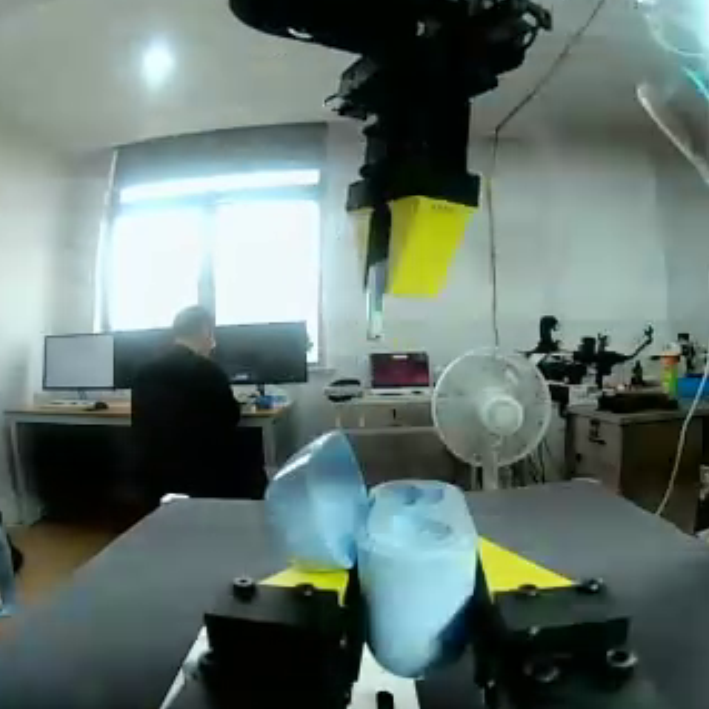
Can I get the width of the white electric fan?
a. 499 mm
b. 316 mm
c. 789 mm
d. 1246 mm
b

